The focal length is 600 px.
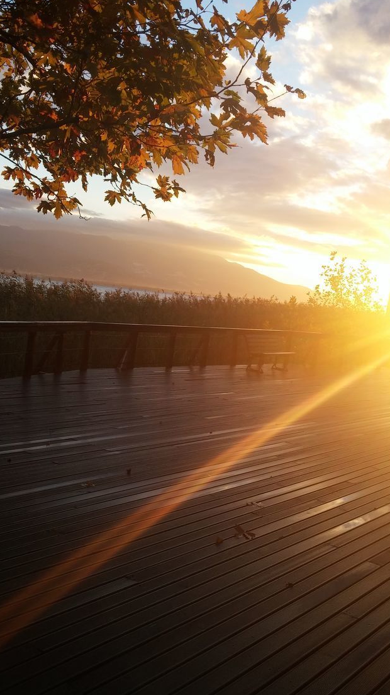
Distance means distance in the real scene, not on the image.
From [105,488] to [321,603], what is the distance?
1.93 meters

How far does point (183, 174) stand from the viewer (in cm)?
466

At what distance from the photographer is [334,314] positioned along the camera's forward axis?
2477cm

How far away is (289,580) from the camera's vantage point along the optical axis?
3.07 m

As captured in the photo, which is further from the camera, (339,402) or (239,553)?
(339,402)

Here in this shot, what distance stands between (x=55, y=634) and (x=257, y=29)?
3.59m

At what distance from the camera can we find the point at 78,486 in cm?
431

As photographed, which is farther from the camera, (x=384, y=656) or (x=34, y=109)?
(x=34, y=109)

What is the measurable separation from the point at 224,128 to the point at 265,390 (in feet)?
21.9

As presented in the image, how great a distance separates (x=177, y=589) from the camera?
9.39 feet

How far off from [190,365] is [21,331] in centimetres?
532

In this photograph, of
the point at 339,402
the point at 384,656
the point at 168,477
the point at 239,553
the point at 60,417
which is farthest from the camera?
the point at 339,402

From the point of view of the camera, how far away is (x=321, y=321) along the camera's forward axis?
22752 mm

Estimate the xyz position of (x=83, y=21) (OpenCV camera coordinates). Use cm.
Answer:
(-70, -205, 382)

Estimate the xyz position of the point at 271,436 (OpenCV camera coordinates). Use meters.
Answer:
(0.85, 1.00, 6.69)

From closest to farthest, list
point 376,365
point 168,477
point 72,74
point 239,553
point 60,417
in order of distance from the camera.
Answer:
point 239,553, point 72,74, point 168,477, point 60,417, point 376,365

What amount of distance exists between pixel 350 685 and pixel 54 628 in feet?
3.90

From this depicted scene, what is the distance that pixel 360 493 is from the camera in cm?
479

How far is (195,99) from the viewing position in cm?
409

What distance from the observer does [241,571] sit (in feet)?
10.3

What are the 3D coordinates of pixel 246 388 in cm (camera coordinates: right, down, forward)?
(89, 71, 1031)

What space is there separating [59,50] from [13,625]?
354 cm
